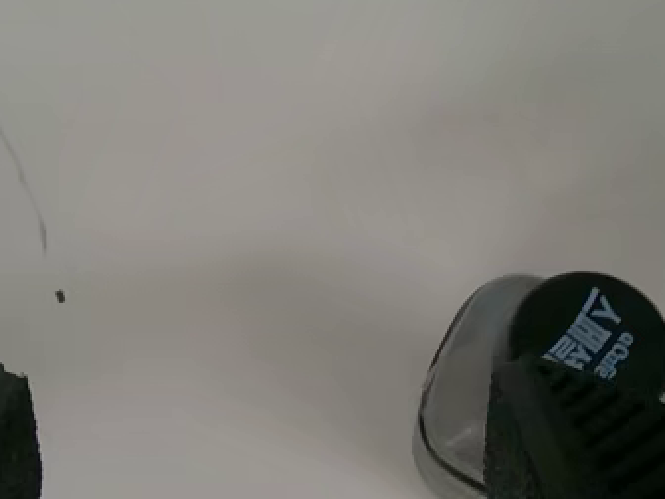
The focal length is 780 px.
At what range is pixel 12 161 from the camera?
39.4 centimetres

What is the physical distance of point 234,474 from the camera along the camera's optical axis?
0.33 metres

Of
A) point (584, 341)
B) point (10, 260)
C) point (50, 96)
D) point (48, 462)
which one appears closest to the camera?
point (584, 341)

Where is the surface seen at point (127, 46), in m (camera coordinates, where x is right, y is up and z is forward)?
(-0.109, 0.107, 0.417)

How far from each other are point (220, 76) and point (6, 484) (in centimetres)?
32.7

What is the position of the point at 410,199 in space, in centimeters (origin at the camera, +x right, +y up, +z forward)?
(3.8, 2.4, 37.7)

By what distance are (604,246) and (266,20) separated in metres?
0.21

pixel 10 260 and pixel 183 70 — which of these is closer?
pixel 10 260

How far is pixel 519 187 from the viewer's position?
14.85 inches

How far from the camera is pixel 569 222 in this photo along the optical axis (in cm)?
36.9

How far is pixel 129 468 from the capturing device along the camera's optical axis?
0.33m

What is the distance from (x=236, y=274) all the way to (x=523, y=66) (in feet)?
0.59

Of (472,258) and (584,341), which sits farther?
(472,258)

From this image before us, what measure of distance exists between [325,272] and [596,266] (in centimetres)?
12.6

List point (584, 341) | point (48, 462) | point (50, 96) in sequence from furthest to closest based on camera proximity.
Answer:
point (50, 96) → point (48, 462) → point (584, 341)

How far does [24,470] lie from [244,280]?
0.25 m

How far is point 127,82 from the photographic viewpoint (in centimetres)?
40.9

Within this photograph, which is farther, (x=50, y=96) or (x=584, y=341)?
(x=50, y=96)

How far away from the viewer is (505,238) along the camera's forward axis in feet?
1.20

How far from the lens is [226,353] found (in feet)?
1.15

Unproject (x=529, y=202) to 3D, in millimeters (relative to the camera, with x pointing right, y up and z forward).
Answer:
(94, 22, 374)

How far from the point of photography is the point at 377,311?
35.6 centimetres

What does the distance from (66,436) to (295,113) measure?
192 mm
